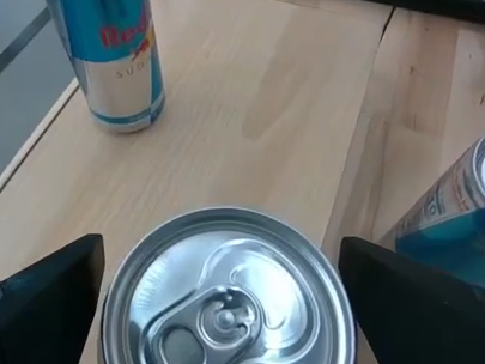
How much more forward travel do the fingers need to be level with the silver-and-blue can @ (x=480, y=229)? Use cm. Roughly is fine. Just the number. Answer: 3
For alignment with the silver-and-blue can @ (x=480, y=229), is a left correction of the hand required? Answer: No.
